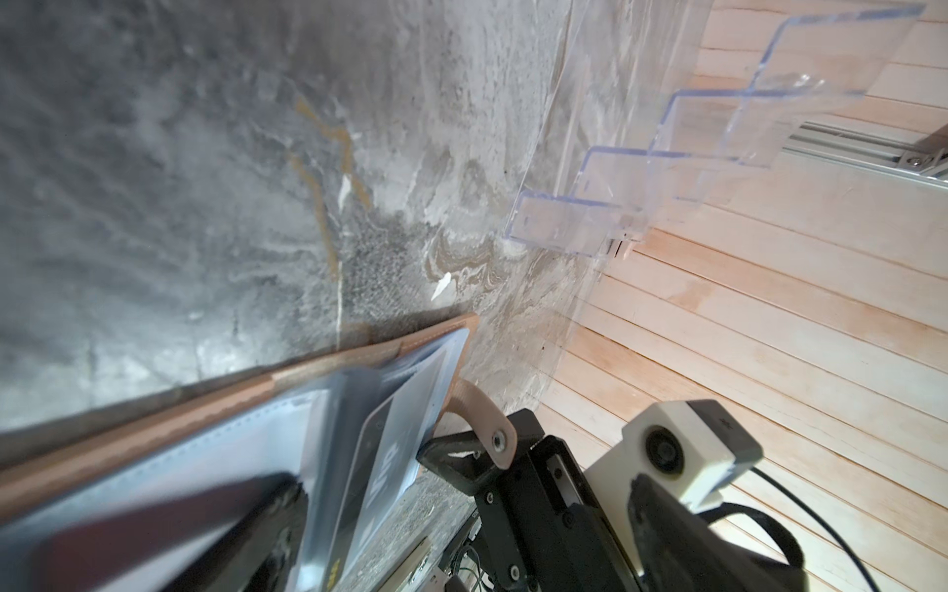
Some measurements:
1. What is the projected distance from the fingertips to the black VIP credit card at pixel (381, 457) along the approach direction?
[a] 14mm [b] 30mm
[b] 30mm
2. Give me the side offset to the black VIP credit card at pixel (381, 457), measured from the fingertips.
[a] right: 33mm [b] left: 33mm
[b] left: 33mm
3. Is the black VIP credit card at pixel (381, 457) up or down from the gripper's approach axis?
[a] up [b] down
[b] down
